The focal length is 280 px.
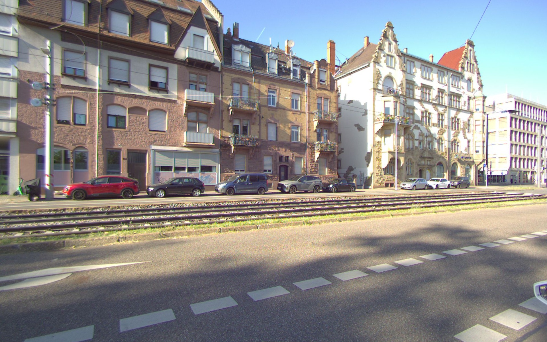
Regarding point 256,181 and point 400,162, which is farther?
point 400,162

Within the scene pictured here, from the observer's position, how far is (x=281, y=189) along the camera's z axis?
26542mm

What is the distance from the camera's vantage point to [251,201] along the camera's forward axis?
15.4 meters

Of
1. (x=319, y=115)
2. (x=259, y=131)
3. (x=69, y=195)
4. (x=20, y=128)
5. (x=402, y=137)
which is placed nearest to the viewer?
(x=69, y=195)

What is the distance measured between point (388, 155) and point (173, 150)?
26897 millimetres

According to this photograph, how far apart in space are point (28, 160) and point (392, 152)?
37.5 m

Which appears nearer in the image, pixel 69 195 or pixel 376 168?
pixel 69 195

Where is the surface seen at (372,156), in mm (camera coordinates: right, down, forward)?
(12826, -2160, 37022)

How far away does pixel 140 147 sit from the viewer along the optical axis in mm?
23465

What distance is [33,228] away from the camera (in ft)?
26.0

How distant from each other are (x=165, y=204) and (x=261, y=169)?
636 inches

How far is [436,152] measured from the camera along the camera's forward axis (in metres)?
44.8

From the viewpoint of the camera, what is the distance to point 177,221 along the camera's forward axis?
967 cm

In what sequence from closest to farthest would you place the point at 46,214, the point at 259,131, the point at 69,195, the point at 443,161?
the point at 46,214 → the point at 69,195 → the point at 259,131 → the point at 443,161

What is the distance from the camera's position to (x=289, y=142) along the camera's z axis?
30.9 metres

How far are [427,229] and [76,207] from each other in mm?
13056

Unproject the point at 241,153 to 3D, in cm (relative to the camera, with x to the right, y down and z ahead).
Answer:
(-345, -191, 2816)

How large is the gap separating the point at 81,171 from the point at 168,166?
8806mm

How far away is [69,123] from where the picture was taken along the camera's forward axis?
2101cm

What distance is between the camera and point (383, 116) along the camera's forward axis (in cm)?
3635

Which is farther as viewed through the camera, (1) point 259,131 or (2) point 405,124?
(2) point 405,124

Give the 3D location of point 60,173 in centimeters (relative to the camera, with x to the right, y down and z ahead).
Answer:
(-1604, 4, 2091)

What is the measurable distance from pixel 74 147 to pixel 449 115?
5145 centimetres
